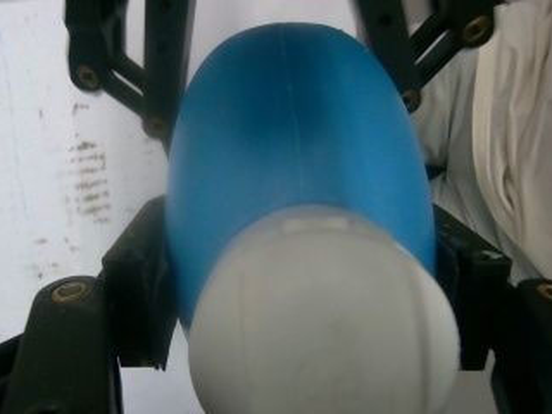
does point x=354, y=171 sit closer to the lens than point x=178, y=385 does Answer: yep
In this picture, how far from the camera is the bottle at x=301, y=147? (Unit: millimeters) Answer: approximately 66 millimetres
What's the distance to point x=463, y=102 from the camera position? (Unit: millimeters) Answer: approximately 446 millimetres
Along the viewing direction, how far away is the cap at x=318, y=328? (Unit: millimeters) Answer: approximately 51 millimetres
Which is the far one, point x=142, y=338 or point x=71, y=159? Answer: point x=71, y=159
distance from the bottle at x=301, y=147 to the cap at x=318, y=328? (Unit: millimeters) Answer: approximately 31 millimetres
